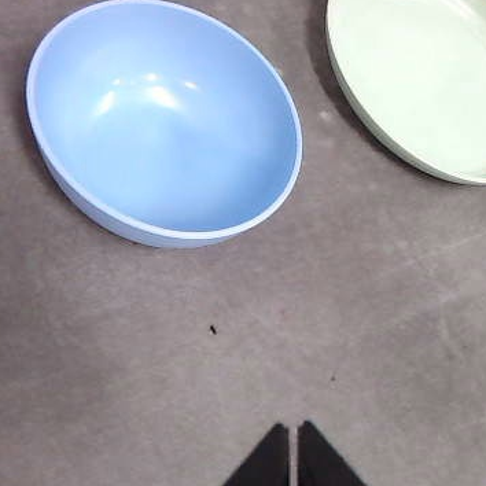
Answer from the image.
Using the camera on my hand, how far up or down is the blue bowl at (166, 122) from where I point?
1.4 in up

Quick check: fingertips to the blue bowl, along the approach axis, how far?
10.5 in

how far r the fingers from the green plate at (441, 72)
16.7 in

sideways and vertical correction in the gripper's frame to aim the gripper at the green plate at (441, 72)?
4.4 in right, 2.4 in up

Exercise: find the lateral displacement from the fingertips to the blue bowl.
2.9 in left

